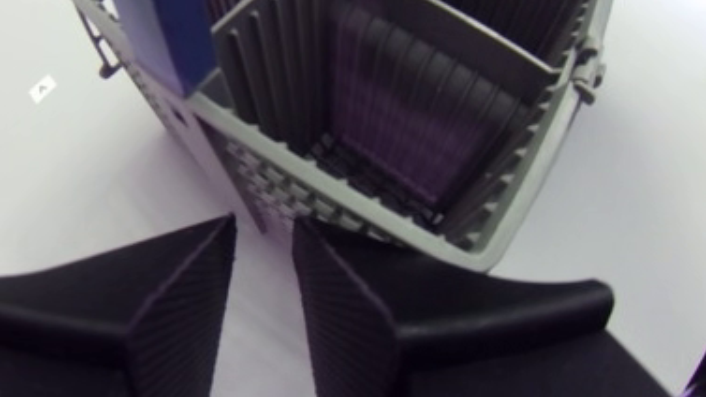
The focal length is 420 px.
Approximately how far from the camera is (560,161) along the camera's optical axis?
21.2cm

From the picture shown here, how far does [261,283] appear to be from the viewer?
0.601 feet

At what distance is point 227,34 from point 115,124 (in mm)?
125

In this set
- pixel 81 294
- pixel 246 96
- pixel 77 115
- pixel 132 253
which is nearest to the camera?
pixel 81 294

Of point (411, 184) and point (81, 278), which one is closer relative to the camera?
point (81, 278)

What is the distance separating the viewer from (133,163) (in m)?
0.196

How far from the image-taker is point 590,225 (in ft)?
0.660

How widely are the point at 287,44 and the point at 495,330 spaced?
126mm

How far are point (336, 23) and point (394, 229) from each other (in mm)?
96

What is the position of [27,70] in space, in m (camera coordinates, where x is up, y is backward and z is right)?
(0.078, -0.210, -0.214)

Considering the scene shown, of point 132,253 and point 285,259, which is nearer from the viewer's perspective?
point 132,253

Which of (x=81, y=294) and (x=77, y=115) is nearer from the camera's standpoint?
(x=81, y=294)

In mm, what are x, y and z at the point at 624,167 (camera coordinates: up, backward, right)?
(9, -213, 161)

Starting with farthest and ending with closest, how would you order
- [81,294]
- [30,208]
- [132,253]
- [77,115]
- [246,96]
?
[77,115], [30,208], [246,96], [132,253], [81,294]

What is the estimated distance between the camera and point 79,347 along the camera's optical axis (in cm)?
3.6

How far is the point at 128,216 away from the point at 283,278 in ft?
0.270

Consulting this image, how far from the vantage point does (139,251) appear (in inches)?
2.72

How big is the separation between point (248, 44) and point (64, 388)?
11.8cm

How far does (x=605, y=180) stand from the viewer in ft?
0.688

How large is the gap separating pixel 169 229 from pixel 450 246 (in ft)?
0.470

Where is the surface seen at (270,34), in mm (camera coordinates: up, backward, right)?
(55, -133, -27)

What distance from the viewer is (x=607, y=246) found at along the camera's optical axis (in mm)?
198

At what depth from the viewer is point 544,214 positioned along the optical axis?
0.662 ft
